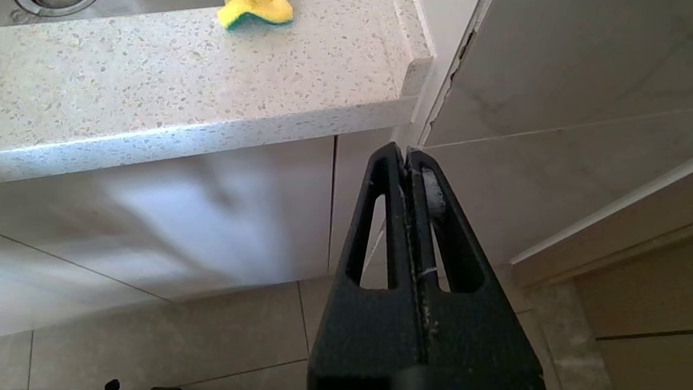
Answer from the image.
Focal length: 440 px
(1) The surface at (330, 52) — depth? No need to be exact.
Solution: About 313 mm.
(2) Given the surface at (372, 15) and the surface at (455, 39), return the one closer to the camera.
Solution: It looks like the surface at (455, 39) is nearer.
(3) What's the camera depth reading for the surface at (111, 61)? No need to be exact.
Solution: 299 mm, roughly.
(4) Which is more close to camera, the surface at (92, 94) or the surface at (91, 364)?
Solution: The surface at (92, 94), it seems.
